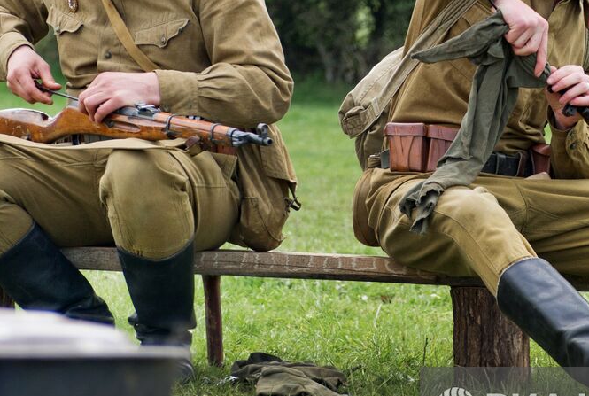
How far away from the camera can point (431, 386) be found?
4.31 m

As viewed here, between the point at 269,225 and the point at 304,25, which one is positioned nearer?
the point at 269,225

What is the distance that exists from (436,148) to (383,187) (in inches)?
8.2

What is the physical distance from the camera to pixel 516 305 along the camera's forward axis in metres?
3.60

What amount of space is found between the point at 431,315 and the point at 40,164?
2261mm

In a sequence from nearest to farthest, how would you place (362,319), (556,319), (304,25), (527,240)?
(556,319) → (527,240) → (362,319) → (304,25)

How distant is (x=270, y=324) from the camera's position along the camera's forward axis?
19.2 ft

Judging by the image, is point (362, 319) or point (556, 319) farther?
point (362, 319)

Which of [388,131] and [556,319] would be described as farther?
[388,131]

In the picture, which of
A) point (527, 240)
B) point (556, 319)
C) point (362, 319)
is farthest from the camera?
point (362, 319)

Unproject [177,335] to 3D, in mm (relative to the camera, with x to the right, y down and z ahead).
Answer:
(-342, 404, 4027)

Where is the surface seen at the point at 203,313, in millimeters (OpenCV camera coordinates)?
(-420, 533, 6326)

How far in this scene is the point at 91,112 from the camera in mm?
4257

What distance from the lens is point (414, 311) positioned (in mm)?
6098

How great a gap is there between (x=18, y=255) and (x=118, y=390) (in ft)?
8.30

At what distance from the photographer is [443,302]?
643cm

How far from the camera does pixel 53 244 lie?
4.39 meters

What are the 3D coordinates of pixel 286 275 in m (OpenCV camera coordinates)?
(-0.02, 0.25, 4.30)

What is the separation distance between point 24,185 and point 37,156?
103mm

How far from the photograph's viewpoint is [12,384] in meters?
1.80

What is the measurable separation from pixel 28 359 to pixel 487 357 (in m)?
2.69

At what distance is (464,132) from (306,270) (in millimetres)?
675

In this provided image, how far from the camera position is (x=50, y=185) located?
434cm
